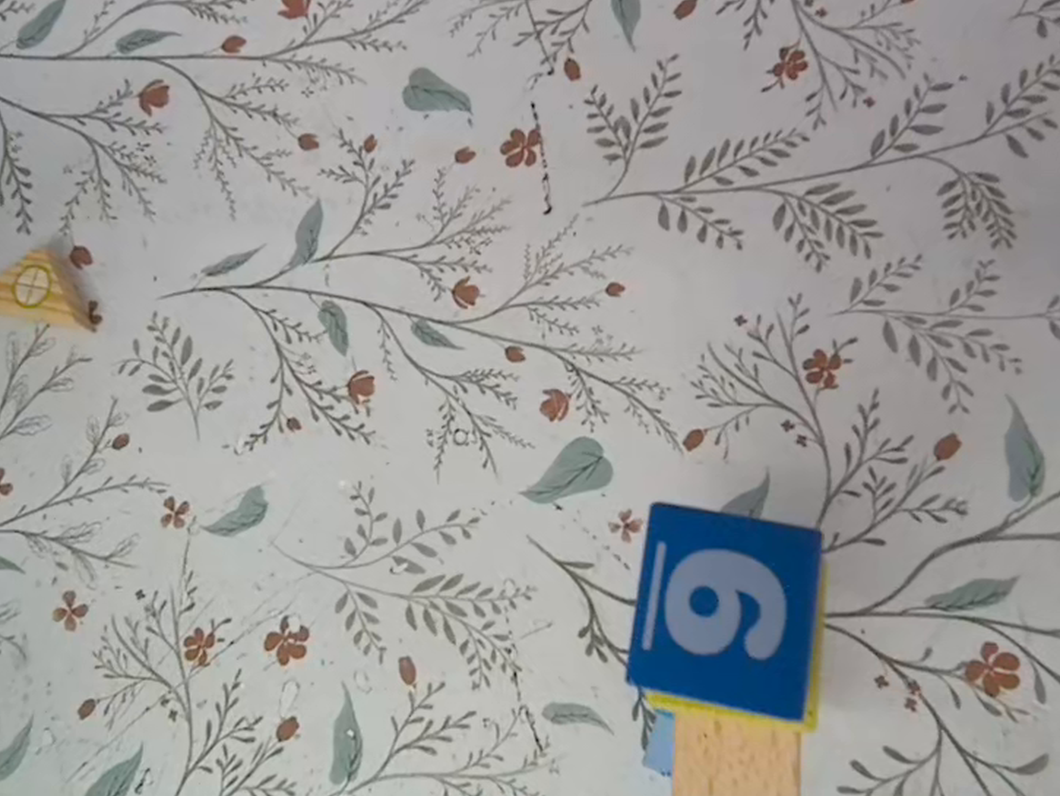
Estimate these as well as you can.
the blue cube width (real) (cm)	3.0
